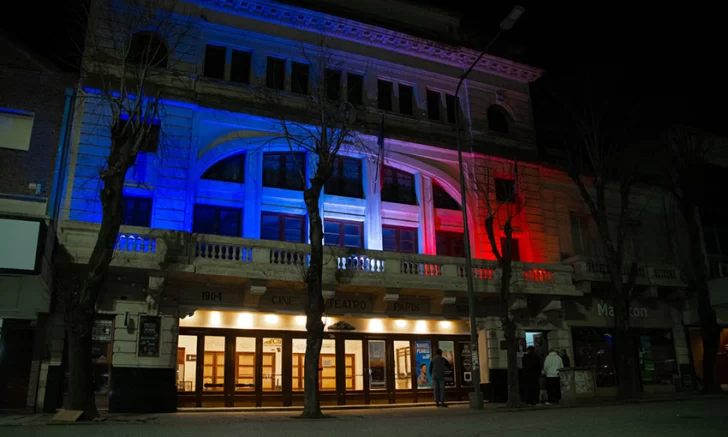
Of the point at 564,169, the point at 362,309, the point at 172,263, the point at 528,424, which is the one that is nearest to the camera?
the point at 528,424

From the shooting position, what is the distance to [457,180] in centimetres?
2592

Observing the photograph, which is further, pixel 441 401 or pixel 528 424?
pixel 441 401

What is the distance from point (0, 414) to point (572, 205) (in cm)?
2398

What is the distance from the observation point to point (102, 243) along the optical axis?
47.8 feet

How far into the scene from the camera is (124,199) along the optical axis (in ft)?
65.8

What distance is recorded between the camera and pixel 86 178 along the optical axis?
63.4 ft

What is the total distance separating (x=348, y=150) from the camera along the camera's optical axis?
24234 millimetres

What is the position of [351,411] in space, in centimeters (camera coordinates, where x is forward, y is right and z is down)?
(1892, -40, 625)

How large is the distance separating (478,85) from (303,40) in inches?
342

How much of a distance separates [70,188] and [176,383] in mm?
7243

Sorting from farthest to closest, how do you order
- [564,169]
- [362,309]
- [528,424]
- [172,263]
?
1. [564,169]
2. [362,309]
3. [172,263]
4. [528,424]

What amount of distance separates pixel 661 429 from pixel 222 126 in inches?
695

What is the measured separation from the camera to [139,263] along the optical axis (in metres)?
17.7

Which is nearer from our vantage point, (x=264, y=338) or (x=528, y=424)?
(x=528, y=424)

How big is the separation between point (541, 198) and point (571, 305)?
496cm

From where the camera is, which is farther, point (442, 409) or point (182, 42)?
point (182, 42)

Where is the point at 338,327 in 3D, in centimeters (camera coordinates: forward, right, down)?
(2184, -95, 407)

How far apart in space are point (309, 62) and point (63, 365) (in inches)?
535

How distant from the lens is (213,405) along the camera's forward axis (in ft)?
64.3

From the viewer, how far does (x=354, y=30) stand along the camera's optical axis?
2505 centimetres

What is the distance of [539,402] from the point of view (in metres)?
21.3

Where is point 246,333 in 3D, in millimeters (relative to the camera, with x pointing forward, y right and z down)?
(20516, -4125, 4037)
